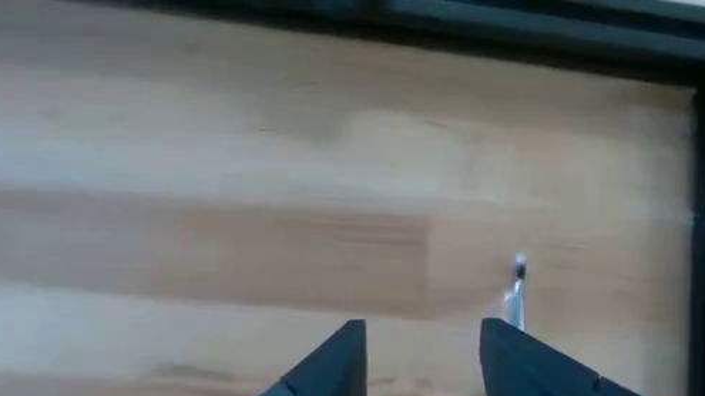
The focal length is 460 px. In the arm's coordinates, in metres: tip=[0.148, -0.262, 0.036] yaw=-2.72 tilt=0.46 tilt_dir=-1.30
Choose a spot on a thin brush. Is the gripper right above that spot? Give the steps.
Thin brush: at (514, 294)
Going straight down, the gripper lands at: (409, 325)
Offset right in the picture ≈ 0.038 m
Offset up in the picture ≈ 0.011 m
Picture right, in the arm's axes = (cos(yaw), sin(yaw)) = (cos(-2.72), sin(-2.72)) = (-0.912, -0.409)
Picture up, in the arm's axes = (-sin(yaw), cos(yaw)) = (0.409, -0.912)
Move = offset right × picture right + offset up × picture up = 0.038 × (-0.912, -0.409) + 0.011 × (0.409, -0.912) = (-0.030, -0.026) m
Target = tip + move = (0.148, -0.262) + (-0.030, -0.026) = (0.118, -0.288) m
Distance to move = √((-0.030)² + (-0.026)²) = 0.040 m
Lined up (within 0.02 m)? 0.040 ≥ 0.02, so no
